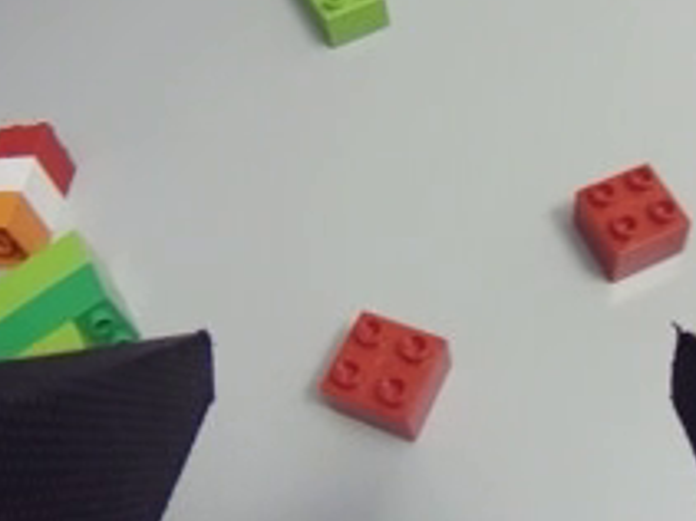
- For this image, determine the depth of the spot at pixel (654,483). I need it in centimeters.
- It's about 21.6 centimeters away.
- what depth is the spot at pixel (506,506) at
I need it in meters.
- The spot at pixel (506,506) sits about 0.223 meters away.
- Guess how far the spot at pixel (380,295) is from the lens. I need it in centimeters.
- It's about 27.4 centimeters away.
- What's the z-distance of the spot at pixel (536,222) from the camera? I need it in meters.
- Around 0.278 meters.
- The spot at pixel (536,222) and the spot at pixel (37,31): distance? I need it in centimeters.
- Estimated: 32.4 centimeters.
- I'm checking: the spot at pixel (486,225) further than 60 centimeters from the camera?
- no
